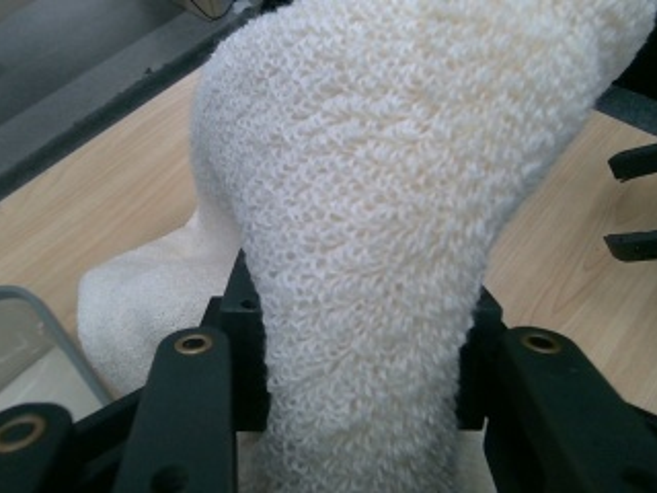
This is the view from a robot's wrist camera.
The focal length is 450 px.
Q1. What distance is pixel (68,362) from the camera at? Reply in plain English.
A1. Somewhere near 33.9 cm.

Q2. Pixel (623,298) and pixel (138,66): which one is nearer to the camera? Reply in plain English.
A2. Pixel (623,298) is closest.

Q3. Judging by depth only, is pixel (423,38) nearer to the viewer than pixel (635,350)?
A3. yes

Q4. Given pixel (308,153) and pixel (87,83), return the one closer to the camera. Reply in plain English.
A4. Pixel (308,153), I think.

Q5. Now find how far pixel (308,153) is from pixel (623,298). Reply in plain English.
A5. 37.9 cm or so.

Q6. How far is pixel (68,362) to pixel (423,38)? Reply in plain English.
A6. Best guess: 37.1 cm.

